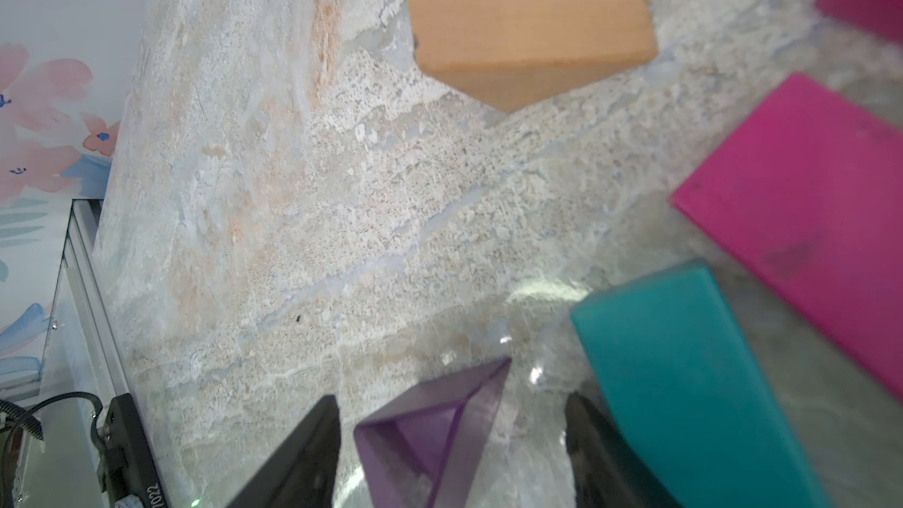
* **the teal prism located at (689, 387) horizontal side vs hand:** Right
